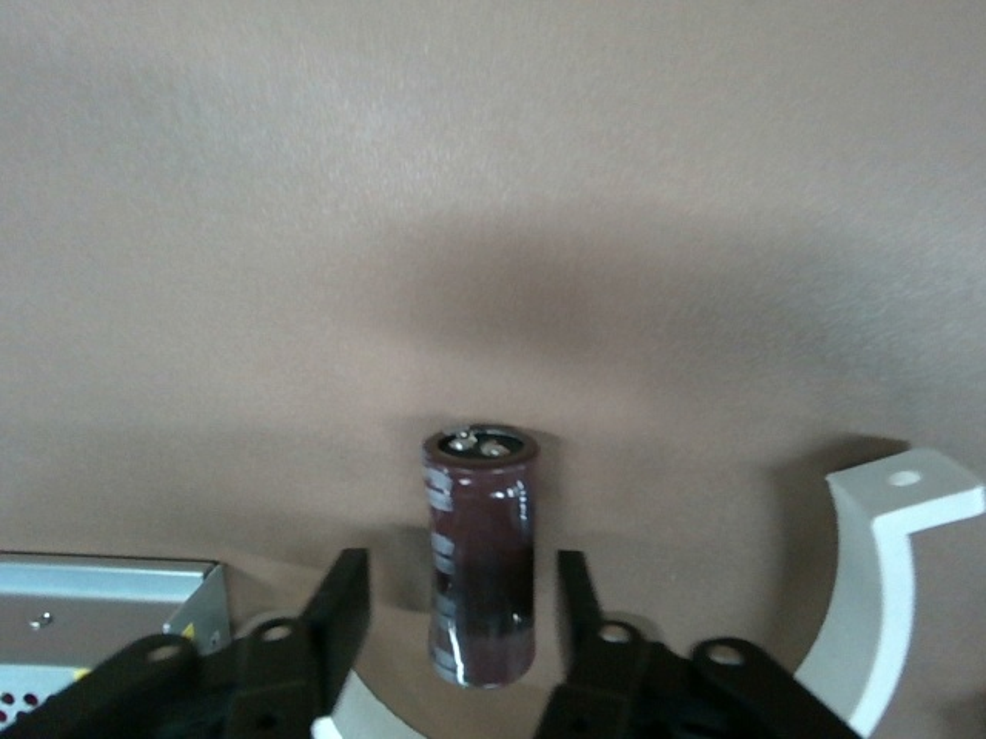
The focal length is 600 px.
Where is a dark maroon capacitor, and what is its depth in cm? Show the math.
Pixel: (481, 462)
Opposite edges: (481, 424), (481, 685)
Size in the image = 685 - 424 = 261 px
Real size ~ 6.5 cm
Depth = focal length * real size / size in the image = 600 * 6.5 / 261 = 14.9 cm
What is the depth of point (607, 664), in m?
0.106
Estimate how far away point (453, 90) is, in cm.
14.1
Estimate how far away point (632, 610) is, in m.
0.173
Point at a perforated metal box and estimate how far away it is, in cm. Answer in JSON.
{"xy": [70, 608], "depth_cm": 16.3}
